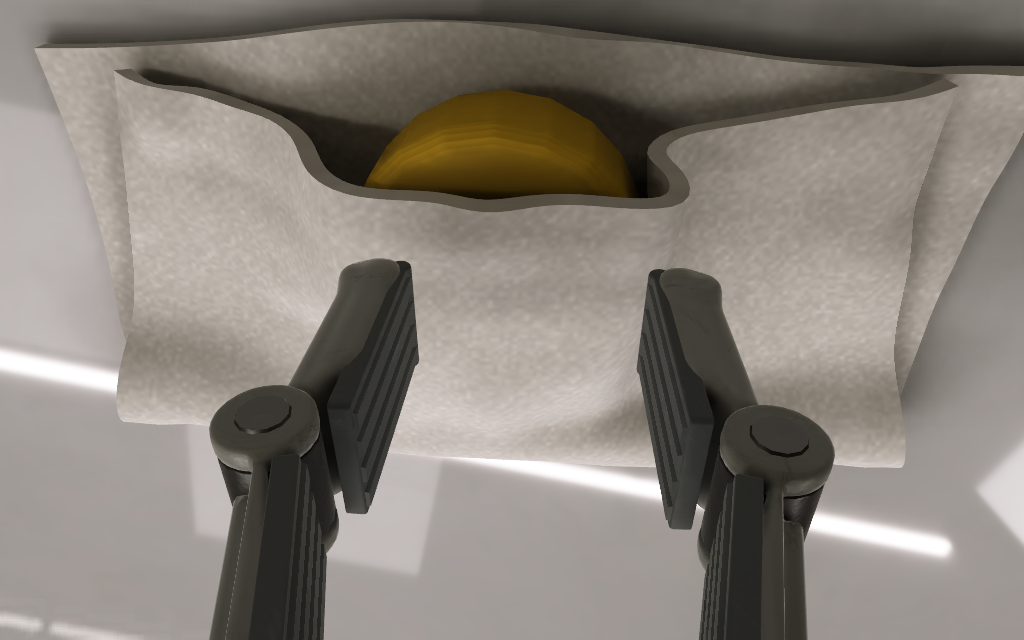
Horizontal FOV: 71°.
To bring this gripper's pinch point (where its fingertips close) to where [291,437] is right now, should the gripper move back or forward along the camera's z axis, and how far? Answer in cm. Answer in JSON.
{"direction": "back", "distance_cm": 3.7}

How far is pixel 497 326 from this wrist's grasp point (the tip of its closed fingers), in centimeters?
3.5

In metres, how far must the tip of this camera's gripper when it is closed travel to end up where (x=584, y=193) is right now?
0.04

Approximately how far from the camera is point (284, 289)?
0.20 meters

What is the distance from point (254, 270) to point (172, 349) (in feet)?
0.13

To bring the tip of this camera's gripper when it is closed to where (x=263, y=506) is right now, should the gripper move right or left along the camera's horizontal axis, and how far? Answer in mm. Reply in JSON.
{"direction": "left", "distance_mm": 34}

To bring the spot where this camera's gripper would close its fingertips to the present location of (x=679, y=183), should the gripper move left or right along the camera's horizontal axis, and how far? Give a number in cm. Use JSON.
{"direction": "right", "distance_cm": 3.4}

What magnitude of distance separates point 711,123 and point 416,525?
18.4 centimetres

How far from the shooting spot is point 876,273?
0.18 m

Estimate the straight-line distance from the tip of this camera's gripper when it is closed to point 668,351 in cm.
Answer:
2.8

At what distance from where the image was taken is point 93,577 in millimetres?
314

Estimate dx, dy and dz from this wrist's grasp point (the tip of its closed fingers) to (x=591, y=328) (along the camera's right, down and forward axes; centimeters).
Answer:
(1.6, -0.5, 3.3)

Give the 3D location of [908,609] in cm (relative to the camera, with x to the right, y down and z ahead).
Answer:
(15.6, 11.4, 28.4)

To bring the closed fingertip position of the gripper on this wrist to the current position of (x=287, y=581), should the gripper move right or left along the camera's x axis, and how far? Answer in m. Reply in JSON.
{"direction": "left", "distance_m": 0.028}

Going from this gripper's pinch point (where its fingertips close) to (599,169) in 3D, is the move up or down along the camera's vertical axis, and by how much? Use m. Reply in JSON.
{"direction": "up", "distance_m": 0.039}

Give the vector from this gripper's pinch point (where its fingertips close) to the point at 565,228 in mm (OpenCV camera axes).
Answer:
(9, -26, 17)

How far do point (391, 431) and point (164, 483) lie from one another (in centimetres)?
18.6

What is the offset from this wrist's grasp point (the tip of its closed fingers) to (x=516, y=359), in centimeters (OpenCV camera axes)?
(-0.1, 0.3, 4.1)

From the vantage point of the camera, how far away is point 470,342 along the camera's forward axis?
175 mm

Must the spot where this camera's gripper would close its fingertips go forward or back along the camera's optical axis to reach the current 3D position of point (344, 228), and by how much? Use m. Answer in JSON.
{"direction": "forward", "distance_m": 0.023}
